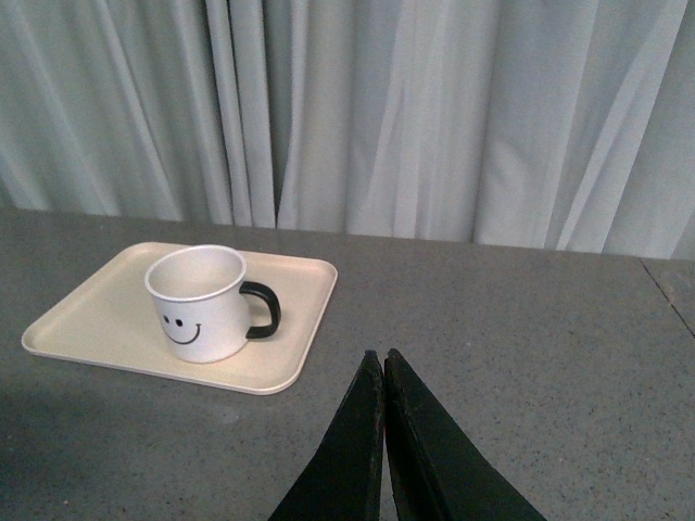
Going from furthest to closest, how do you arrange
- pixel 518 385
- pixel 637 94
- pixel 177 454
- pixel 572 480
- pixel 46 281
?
pixel 46 281
pixel 637 94
pixel 518 385
pixel 177 454
pixel 572 480

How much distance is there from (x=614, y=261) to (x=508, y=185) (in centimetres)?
19.1

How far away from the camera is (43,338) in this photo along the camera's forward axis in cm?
46.9

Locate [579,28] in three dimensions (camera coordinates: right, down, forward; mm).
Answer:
(237, -243, 439)

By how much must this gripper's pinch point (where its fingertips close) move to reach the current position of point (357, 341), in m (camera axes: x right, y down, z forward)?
(0.003, 0.058, 0.363)

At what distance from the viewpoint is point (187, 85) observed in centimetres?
57.0

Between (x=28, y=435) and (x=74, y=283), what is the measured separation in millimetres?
246

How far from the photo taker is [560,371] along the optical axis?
0.42 metres

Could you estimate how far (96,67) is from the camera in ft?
1.99

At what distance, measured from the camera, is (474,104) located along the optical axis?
21.61 inches

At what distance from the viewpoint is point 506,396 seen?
15.62 inches

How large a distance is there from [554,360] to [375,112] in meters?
0.35

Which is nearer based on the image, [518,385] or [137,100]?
[518,385]

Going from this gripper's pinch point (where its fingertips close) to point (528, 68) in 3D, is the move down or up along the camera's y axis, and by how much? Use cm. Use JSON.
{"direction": "up", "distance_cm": 24.3}

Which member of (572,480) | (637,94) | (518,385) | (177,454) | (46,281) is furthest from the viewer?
(46,281)

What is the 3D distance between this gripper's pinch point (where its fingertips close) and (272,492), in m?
0.27

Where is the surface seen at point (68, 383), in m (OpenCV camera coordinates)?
(-0.269, 0.114, 0.414)

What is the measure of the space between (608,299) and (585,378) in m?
0.16

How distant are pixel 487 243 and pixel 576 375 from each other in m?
0.26

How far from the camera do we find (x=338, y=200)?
65.0cm

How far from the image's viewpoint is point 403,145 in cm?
56.0

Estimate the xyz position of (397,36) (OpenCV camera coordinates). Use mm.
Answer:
(55, -254, 475)

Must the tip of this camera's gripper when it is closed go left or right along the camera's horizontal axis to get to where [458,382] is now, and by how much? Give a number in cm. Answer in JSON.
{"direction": "right", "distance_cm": 9.8}

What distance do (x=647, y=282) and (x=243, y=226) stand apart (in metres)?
0.58

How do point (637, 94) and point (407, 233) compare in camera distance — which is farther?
point (407, 233)

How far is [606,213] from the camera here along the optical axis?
1.859 ft

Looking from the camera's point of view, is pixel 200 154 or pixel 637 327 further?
pixel 200 154
